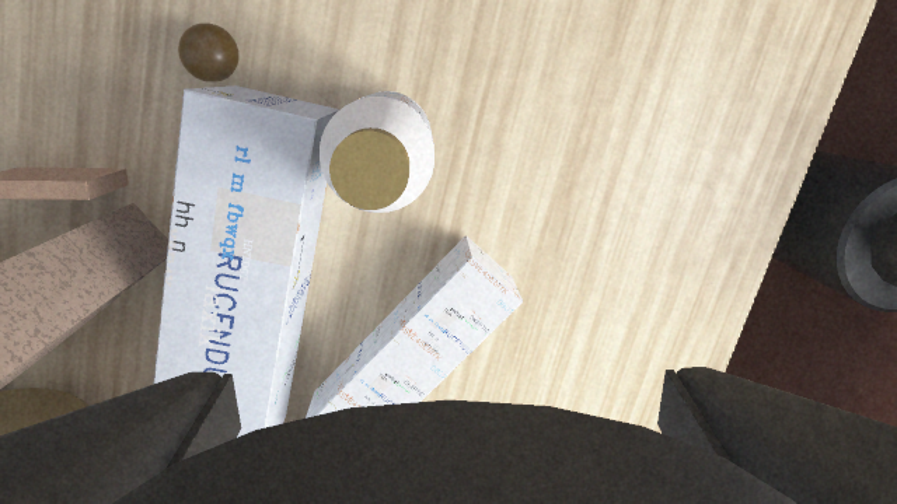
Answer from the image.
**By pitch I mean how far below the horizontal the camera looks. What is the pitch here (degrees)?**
73

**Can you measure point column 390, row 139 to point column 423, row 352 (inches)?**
6

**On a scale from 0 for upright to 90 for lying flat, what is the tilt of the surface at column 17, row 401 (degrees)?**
0

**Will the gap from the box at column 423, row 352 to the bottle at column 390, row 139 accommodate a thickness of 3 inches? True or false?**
False.

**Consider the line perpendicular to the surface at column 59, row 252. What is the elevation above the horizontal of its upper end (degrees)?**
0

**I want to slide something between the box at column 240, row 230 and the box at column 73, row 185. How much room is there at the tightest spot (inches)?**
2

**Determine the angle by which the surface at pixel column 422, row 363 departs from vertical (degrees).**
90

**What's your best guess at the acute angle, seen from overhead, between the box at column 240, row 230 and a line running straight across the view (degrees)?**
77

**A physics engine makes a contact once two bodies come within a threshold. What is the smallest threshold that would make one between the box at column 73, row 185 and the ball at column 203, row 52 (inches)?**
3

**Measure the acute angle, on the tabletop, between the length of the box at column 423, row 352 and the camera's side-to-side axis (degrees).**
47

